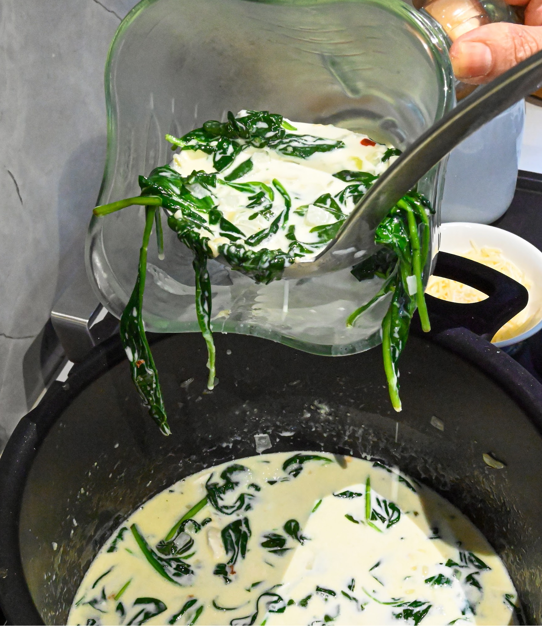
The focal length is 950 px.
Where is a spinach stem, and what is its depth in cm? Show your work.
Pixel: (205, 310)
Edge pixels: (197, 249), (212, 388)
Apparent size = sqrt((212 - 197)^2 + (388 - 249)^2) = 140 px
True size: about 5.3 cm
Depth = focal length * true size / apparent size = 950 * 5.3 / 140 = 36.0 cm
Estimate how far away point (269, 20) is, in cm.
36.6
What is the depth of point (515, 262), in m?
0.523
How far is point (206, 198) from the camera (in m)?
0.348
